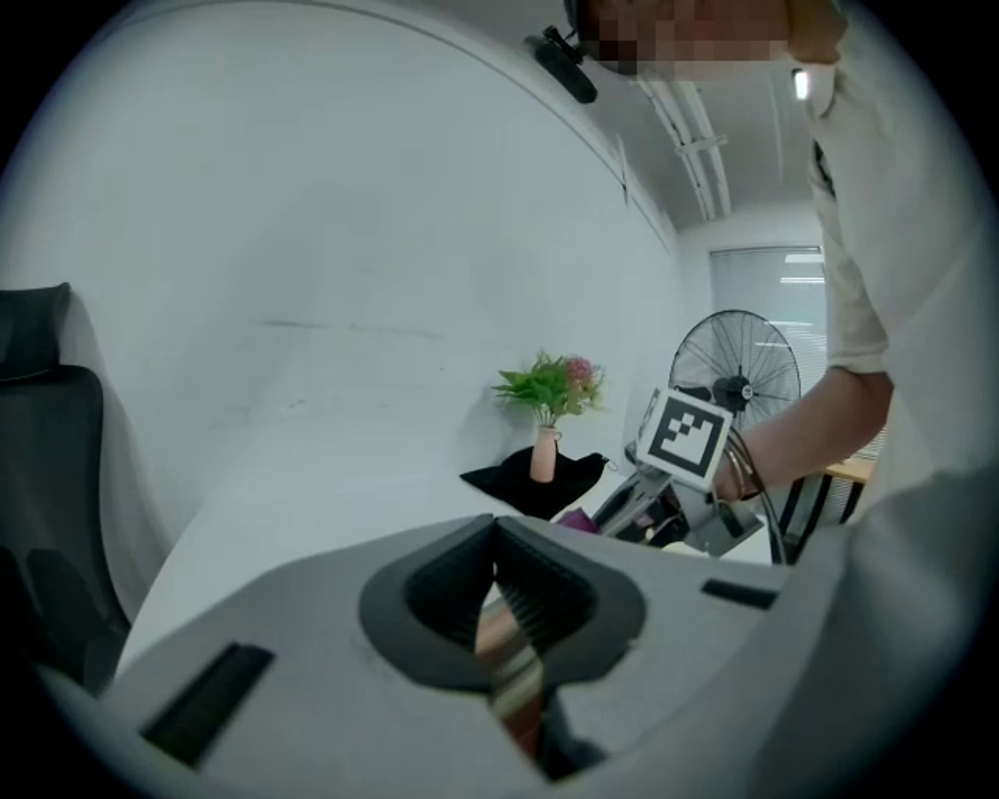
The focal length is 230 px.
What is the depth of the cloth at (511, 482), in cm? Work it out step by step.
Real span ≈ 29.5 cm
Opposite edges: (462, 479), (590, 488)
Span in the image = sqrt((590 - 462)^2 + (488 - 479)^2) = 128 px
Distance = focal length * real span / span in the image = 230 * 29.5 / 128 = 53.0 cm
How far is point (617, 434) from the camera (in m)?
1.088
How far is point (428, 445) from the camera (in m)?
0.485
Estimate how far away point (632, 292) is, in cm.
106.7
